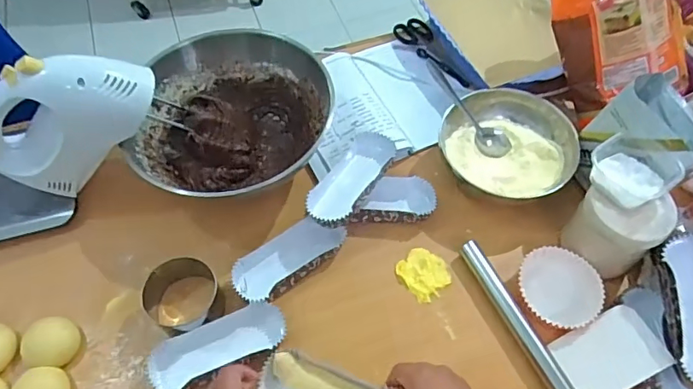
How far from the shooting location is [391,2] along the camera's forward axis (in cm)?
201.7

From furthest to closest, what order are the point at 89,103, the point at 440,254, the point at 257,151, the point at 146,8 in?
the point at 146,8
the point at 257,151
the point at 440,254
the point at 89,103

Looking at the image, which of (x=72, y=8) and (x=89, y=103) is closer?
(x=89, y=103)

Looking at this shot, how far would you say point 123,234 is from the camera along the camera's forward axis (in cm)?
64.8

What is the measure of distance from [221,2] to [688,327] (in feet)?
6.455

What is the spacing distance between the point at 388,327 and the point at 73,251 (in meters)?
0.400

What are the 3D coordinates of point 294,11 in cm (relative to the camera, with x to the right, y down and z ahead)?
(-20.7, -72.3, 203.0)

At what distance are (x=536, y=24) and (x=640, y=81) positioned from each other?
24.7cm

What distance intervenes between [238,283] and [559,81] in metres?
0.507

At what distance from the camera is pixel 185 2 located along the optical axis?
79.76 inches

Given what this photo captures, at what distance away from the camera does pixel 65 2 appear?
6.588ft

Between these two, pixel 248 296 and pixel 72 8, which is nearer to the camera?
pixel 248 296

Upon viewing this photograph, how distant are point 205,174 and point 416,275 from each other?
301 millimetres

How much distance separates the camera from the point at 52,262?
635 millimetres

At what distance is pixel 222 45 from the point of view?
2.128 feet

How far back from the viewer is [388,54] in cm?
82.1

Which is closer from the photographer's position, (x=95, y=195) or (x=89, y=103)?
(x=89, y=103)

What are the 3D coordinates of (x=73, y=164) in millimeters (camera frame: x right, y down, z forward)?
(-326, -36, 614)

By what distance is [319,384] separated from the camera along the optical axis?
1.791 ft

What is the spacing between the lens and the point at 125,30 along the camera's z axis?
1927mm

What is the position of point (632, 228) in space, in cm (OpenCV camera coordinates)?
(30.2, 3.6, 54.2)

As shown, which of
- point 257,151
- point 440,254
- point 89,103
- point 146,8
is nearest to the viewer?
point 89,103

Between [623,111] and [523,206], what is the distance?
158 millimetres
